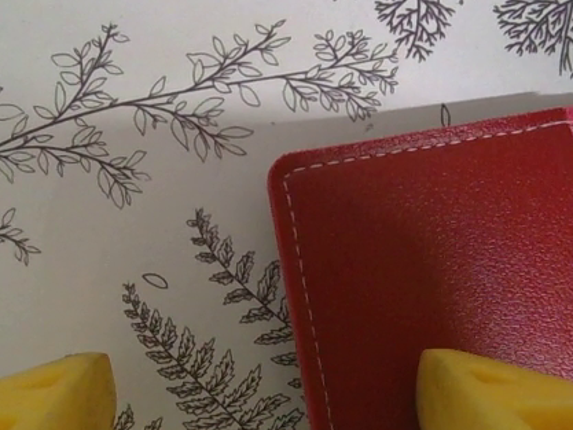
Prompt: Is pixel (477,62) less than 5.6 cm out from the lens? Reply YES or NO.
Response: NO

Prompt: Along the viewing direction, how far away is pixel (138,4), in centimetres?
Response: Roughly 10.1 cm.

Prompt: Find the distance between pixel (430,88) and the camera. (in centimetres)
Response: Estimated at 10.6 cm.

Prompt: Distance between pixel (183,111) and pixel (304,220) please
(in centimetres)
Response: Close to 3.2 cm.

Prompt: Would you say pixel (183,111) lies more than 17 cm from where the camera is? Reply YES or NO.
Response: NO

Prompt: Find the depth of pixel (304,220). (in centimetres)
Response: 9.5 cm, roughly.

